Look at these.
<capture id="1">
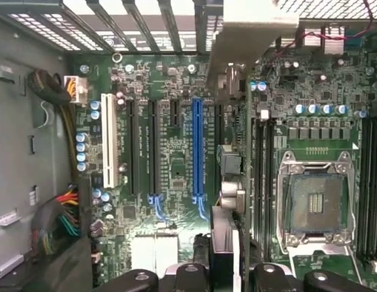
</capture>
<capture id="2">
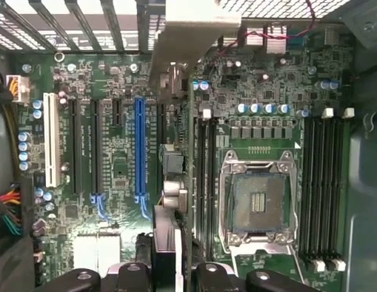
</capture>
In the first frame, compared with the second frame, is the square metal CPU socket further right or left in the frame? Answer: right
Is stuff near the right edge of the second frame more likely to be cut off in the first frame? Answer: yes
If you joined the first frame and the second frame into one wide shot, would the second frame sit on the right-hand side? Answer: yes
